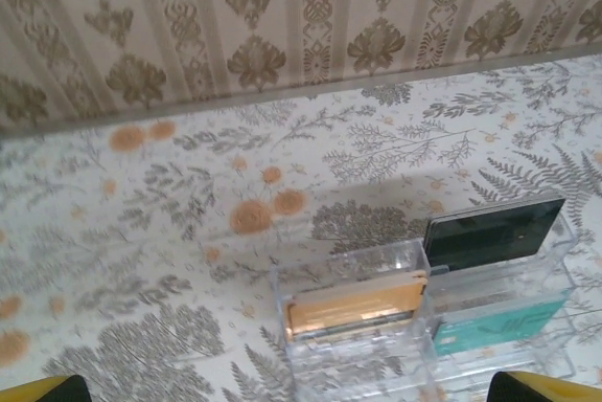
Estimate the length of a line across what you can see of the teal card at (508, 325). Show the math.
Physical size: about 8.5 cm
Endpoints: (434, 341), (551, 316)
Size in pixels = sqrt((551 - 434)^2 + (341 - 316)^2) = 120 px
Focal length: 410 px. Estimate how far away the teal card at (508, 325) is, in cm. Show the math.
Distance from the camera = focal length * physical size / size in pixels = 410 * 8.5 / 120 = 29.0 cm
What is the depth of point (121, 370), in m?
0.335
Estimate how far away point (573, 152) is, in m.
0.416
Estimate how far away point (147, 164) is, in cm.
43.9
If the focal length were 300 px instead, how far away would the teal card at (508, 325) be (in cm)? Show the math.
Distance from the camera = focal length * physical size / size in pixels = 300 * 8.5 / 120 = 21.2 cm
